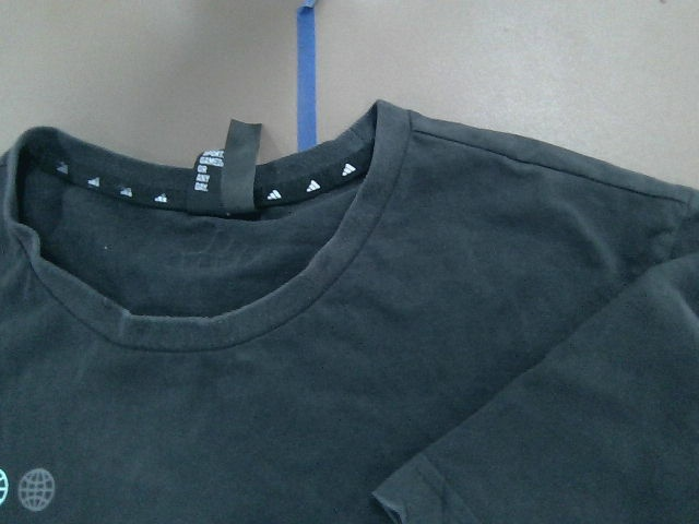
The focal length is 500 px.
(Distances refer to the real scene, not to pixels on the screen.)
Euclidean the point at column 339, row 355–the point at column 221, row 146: 5.0 inches
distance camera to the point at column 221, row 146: 10.5 inches
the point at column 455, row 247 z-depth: 9.1 inches
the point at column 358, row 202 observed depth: 9.4 inches
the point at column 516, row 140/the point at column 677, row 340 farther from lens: the point at column 516, row 140
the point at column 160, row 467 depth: 8.8 inches
